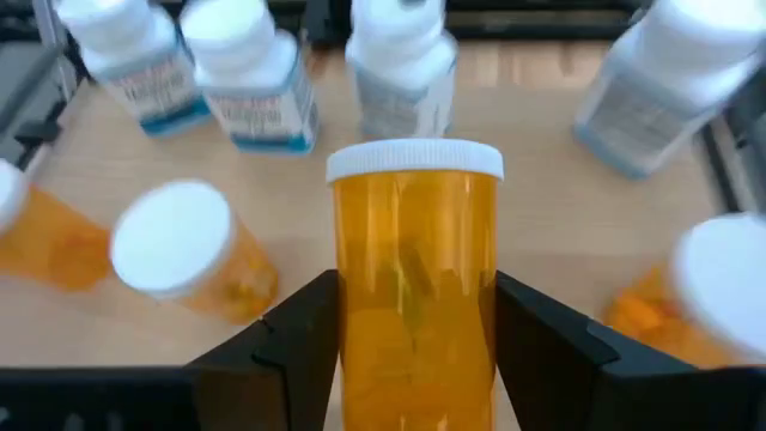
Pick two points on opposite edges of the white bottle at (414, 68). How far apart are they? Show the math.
Physical size ≈ 4.9 cm
Opposite edges: (350, 68), (454, 68)
Size in pixels = 454 - 350 = 104 px
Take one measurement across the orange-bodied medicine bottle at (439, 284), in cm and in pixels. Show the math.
Physical size ≈ 3.6 cm
Opposite edges: (341, 284), (493, 284)
Size in pixels = 493 - 341 = 152 px
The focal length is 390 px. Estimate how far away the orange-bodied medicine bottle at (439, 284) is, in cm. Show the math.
Depth = focal length · physical size / size in pixels = 390 · 3.6 / 152 = 9.2 cm
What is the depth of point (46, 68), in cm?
50.7
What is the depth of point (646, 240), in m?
0.195
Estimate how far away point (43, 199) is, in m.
0.177
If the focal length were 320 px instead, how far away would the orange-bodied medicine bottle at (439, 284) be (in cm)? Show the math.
Depth = focal length · physical size / size in pixels = 320 · 3.6 / 152 = 7.6 cm
